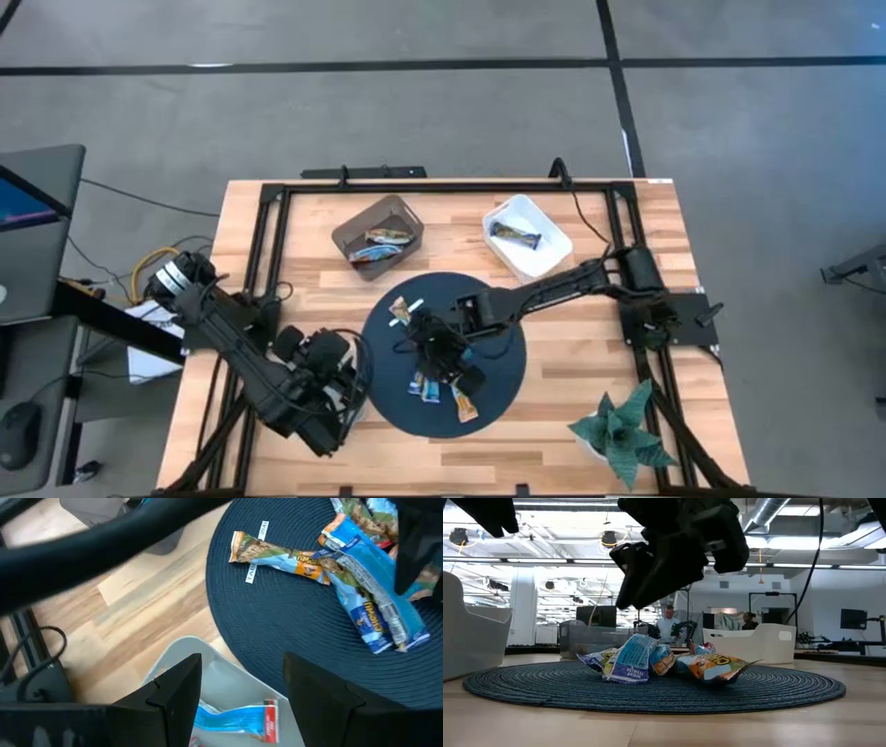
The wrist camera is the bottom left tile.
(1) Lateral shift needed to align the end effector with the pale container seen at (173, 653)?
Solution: 5.7 centimetres left
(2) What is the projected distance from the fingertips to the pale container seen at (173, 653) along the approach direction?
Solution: 9.2 centimetres
